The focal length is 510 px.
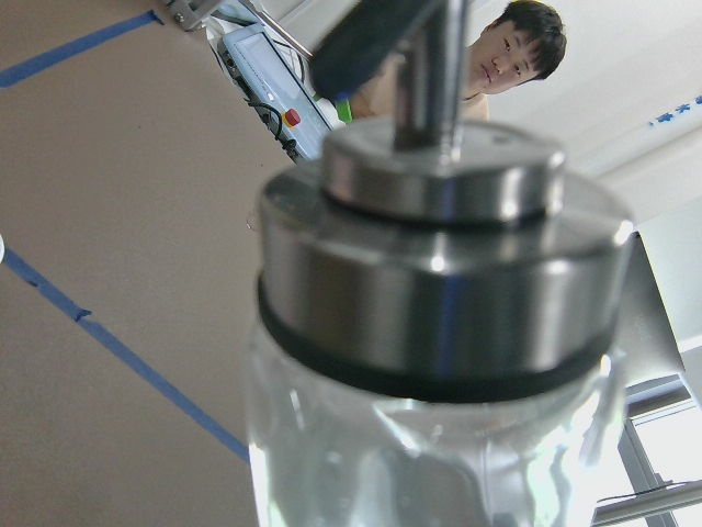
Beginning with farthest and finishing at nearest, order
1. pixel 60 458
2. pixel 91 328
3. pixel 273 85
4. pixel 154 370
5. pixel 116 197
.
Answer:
pixel 273 85
pixel 116 197
pixel 154 370
pixel 91 328
pixel 60 458

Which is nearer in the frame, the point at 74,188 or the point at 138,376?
the point at 138,376

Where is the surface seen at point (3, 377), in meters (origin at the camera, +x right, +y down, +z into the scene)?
(-0.171, 0.056, 0.247)

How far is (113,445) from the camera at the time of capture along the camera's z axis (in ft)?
0.920

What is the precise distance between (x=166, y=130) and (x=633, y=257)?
0.748 m

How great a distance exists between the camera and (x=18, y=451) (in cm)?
23.8

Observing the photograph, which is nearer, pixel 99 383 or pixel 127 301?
pixel 99 383

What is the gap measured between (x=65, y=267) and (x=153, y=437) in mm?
115

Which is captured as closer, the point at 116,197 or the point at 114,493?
the point at 114,493

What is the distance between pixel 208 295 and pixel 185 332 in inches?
1.79

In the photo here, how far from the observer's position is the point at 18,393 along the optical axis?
0.818 ft

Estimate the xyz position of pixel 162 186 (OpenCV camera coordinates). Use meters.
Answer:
(-0.155, -0.062, 0.415)

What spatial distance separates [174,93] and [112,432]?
335 mm

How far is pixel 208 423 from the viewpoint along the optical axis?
34.6cm

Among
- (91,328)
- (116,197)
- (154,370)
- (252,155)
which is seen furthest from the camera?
(252,155)

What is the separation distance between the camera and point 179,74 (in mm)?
514

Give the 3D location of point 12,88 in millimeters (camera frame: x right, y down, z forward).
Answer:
(-222, -113, 330)

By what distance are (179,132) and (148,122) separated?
3.6cm

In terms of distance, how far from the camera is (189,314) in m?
0.376

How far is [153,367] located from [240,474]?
9.7 cm

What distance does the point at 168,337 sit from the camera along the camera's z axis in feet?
1.145

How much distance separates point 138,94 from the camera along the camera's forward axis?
44.2 cm

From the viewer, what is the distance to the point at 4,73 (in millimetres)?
329
